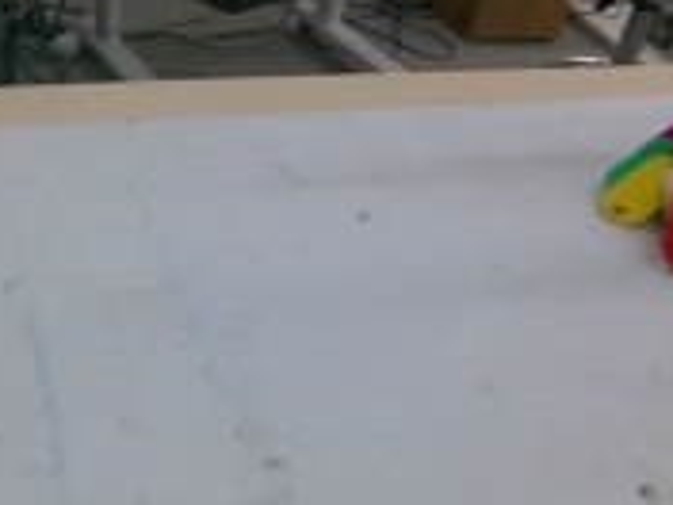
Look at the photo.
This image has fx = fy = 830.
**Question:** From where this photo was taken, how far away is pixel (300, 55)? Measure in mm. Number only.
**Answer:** 2075

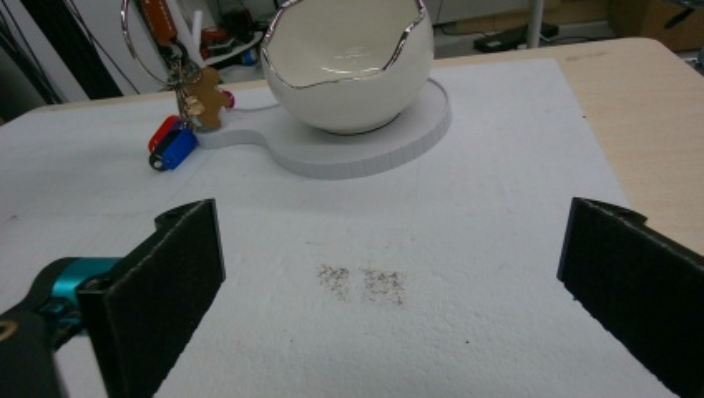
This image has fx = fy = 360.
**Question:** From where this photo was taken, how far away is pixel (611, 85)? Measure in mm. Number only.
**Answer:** 329

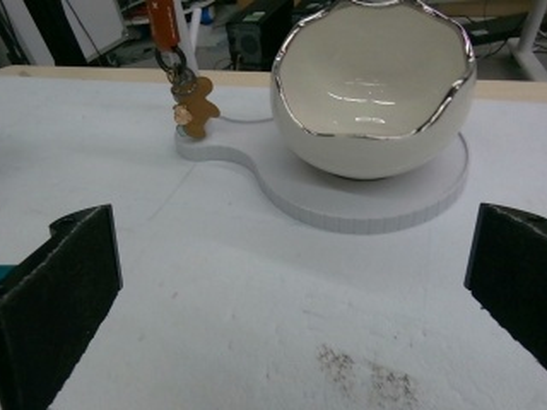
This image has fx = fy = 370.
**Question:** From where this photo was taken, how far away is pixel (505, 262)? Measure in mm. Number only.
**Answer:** 85

